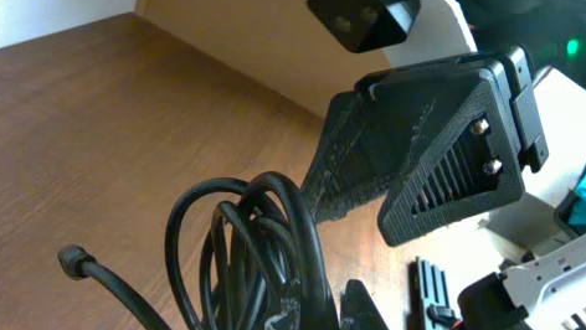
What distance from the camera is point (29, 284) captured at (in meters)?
0.407

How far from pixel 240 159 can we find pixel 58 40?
384 millimetres

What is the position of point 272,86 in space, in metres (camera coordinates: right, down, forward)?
(-0.046, -0.188, 0.967)

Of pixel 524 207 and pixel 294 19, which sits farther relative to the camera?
pixel 524 207

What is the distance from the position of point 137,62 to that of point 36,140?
0.301m

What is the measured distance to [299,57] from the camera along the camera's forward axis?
0.918 m

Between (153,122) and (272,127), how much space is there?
24.3cm

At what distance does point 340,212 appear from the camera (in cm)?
20.7

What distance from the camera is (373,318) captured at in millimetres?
73

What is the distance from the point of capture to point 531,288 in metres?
0.413

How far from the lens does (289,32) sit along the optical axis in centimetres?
89.5

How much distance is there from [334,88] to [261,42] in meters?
0.196

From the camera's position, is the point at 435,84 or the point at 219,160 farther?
the point at 219,160

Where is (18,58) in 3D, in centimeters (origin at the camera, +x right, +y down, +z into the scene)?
(-42.0, -16.4, 65.4)

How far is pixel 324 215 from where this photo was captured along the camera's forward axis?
204mm

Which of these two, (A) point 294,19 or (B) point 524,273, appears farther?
(A) point 294,19

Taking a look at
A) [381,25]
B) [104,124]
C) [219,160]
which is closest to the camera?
[381,25]

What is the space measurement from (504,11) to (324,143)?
0.127 meters

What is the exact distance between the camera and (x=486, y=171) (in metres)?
0.172

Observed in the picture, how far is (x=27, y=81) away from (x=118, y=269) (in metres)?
0.355

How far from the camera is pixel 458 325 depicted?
0.481 m

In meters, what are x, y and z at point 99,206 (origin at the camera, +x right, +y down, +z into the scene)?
(-0.231, 0.050, 0.509)

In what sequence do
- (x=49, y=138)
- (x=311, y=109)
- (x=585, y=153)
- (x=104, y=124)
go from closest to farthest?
(x=49, y=138)
(x=104, y=124)
(x=311, y=109)
(x=585, y=153)
